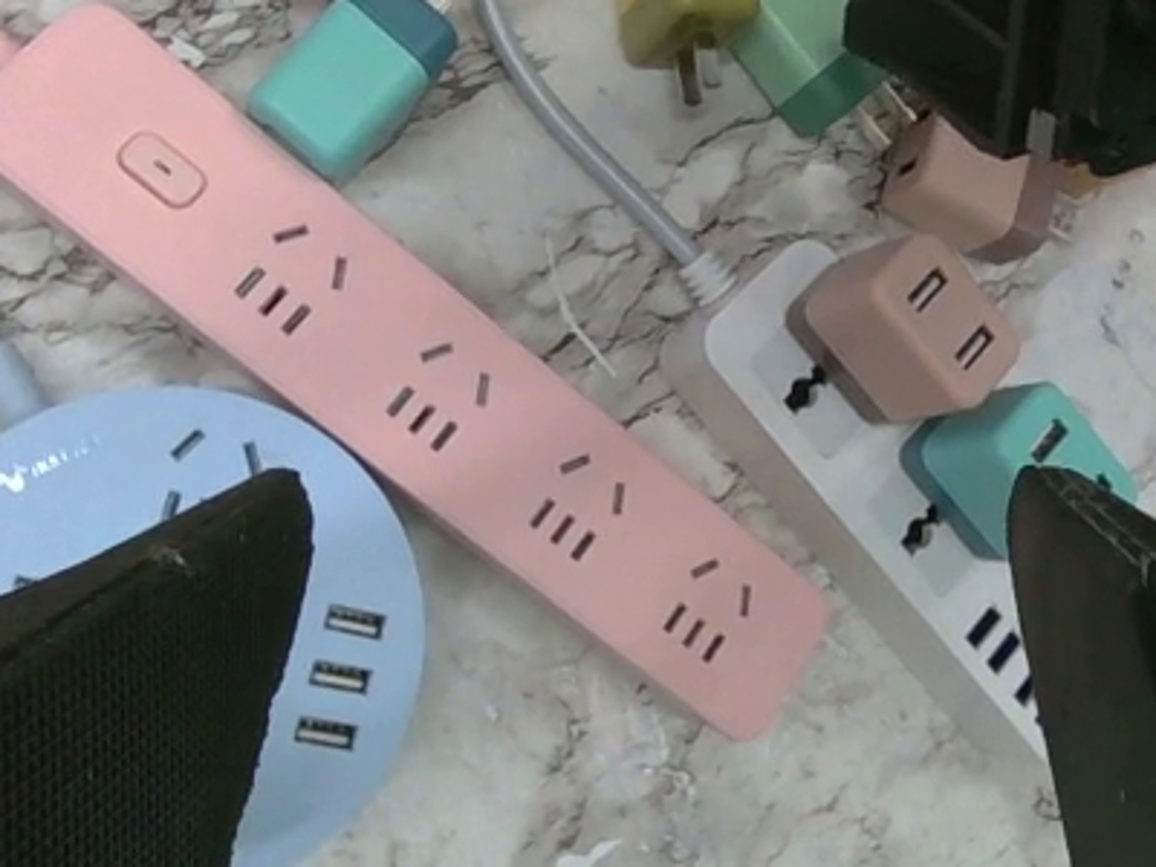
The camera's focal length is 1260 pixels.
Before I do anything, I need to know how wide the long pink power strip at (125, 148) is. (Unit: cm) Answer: 4.2
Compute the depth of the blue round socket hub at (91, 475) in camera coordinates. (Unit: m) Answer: 0.257
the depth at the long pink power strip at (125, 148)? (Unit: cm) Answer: 26.9
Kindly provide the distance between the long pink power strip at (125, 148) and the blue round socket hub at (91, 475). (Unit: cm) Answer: 7.0
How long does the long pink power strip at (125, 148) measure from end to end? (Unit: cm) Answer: 22.9
